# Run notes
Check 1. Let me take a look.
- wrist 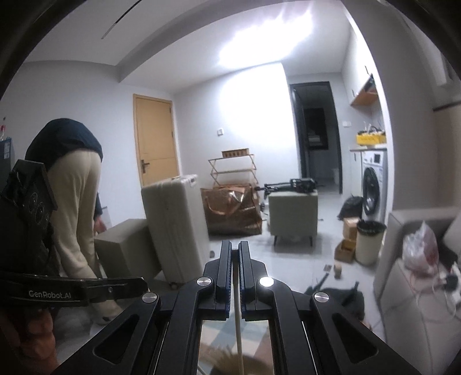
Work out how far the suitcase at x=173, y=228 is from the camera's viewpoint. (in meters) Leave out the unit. 0.98
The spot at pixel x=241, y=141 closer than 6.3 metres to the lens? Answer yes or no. yes
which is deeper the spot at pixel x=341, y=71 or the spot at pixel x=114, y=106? spot at pixel x=341, y=71
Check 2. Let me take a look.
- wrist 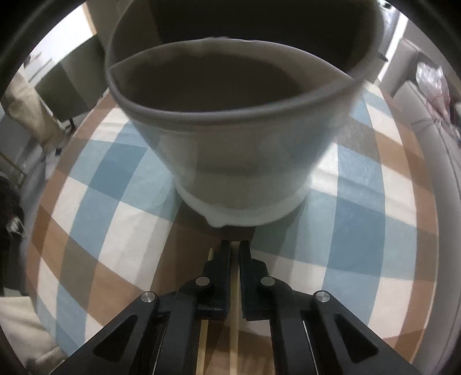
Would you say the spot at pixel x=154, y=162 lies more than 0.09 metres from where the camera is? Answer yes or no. yes
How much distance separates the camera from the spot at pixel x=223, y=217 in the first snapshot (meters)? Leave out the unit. 1.81
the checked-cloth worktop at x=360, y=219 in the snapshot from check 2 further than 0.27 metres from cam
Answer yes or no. no
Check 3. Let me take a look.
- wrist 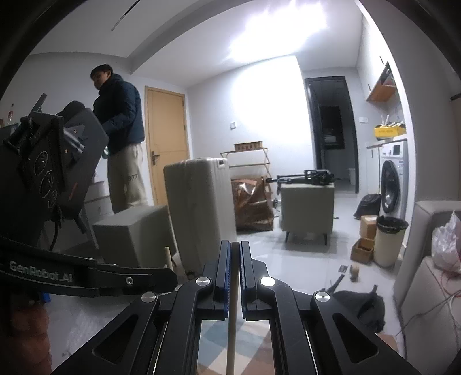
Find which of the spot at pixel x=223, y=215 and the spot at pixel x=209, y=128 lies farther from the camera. spot at pixel x=209, y=128
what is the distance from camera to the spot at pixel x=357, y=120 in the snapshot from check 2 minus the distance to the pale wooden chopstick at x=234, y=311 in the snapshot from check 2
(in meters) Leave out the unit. 0.10
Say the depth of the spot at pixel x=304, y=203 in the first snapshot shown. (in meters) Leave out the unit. 1.38
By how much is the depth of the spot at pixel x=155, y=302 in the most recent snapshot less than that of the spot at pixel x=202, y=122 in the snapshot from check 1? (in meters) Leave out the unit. 2.73
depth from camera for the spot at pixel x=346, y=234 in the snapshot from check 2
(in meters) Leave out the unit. 0.15
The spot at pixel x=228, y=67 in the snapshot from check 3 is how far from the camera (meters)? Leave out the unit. 2.31
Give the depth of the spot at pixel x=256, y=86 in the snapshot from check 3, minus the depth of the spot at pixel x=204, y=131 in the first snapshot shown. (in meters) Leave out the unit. -0.53
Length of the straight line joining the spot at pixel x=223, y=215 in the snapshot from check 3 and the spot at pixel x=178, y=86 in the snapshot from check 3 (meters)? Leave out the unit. 2.92
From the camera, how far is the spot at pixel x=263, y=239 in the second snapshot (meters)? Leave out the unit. 0.14
